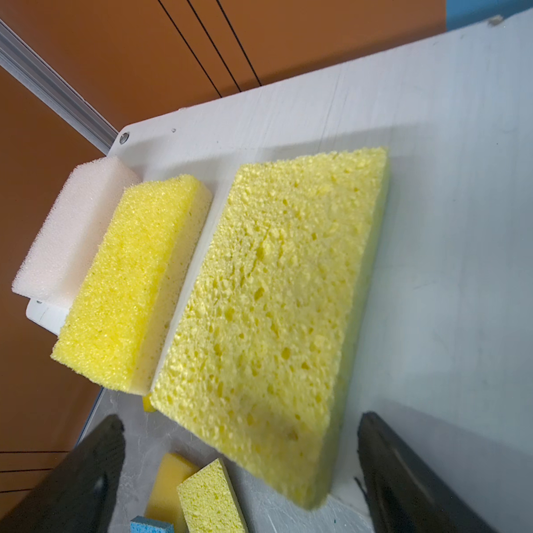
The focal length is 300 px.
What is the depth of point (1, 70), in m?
0.513
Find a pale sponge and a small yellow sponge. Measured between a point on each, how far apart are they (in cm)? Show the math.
Pale sponge: at (251, 382), depth ≈ 11.0 cm
Small yellow sponge: at (207, 495), depth ≈ 42.8 cm
Offset in the image plane ≈ 28.0 cm
Depth offset = 42.8 - 11.0 = 31.8 cm
Distance = sqrt(offset in the image plane^2 + depth offset^2) = sqrt(28.0^2 + 31.8^2) = 42.4 cm
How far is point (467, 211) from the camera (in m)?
0.110
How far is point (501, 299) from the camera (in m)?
0.095
